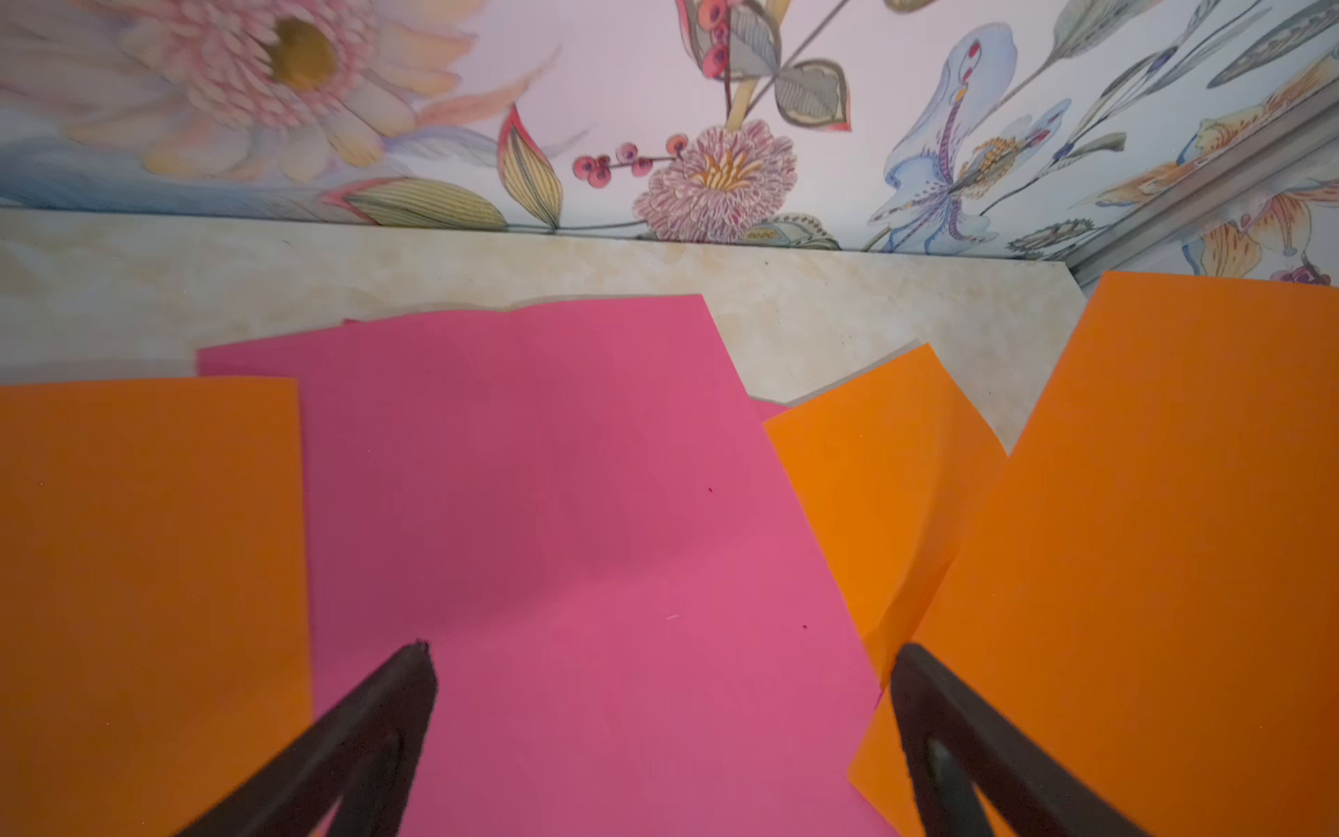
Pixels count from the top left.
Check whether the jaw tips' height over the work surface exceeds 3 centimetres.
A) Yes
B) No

A

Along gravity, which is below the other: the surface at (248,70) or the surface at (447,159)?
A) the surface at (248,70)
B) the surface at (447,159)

B

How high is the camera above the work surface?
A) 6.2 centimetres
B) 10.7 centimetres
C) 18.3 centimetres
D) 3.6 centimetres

C

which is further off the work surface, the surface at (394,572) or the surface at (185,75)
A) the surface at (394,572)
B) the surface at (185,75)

B

